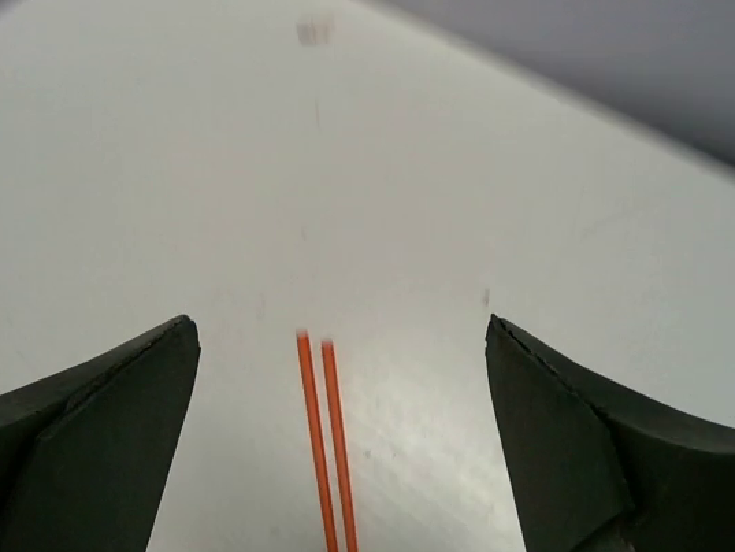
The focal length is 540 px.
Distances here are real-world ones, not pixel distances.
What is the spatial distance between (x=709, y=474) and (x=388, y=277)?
29.0 centimetres

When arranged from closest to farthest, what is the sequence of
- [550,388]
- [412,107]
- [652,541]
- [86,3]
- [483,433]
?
1. [652,541]
2. [550,388]
3. [483,433]
4. [412,107]
5. [86,3]

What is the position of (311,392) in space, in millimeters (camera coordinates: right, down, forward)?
(-33, 68, 313)

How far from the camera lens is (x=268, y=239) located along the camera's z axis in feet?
1.186

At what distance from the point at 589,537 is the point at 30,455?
8.4cm

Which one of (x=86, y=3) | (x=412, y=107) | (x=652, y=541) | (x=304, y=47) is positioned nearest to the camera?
(x=652, y=541)

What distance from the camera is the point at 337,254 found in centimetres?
35.3

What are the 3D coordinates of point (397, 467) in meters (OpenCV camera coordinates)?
(0.016, 0.105, 0.294)

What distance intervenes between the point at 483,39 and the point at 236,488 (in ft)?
1.190

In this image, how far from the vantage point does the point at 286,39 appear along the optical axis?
443mm

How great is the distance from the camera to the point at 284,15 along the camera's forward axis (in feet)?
1.495

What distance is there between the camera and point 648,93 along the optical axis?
1.191 ft

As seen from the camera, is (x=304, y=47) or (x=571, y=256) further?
(x=304, y=47)

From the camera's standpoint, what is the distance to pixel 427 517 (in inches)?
11.13

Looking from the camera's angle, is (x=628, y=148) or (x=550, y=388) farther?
(x=628, y=148)

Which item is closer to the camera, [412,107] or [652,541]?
[652,541]

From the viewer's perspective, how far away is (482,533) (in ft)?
0.910

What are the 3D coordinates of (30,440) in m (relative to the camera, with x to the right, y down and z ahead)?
(-0.047, 0.023, 0.074)

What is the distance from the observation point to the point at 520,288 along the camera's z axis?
0.333 m

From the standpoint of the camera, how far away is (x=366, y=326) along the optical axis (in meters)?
0.330

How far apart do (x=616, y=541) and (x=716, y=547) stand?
19mm

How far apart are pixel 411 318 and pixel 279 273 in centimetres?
9.1

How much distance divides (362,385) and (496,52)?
0.280 m
